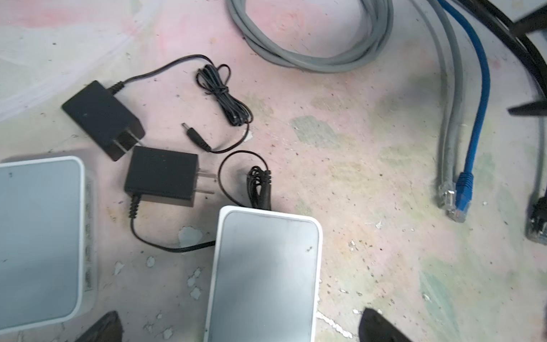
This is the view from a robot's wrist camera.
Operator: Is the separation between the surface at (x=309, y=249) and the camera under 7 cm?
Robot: no
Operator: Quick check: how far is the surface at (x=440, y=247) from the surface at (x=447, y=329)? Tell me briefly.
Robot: Looks like 6.1 cm.
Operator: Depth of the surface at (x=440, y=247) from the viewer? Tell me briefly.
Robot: Roughly 23.5 cm from the viewpoint.
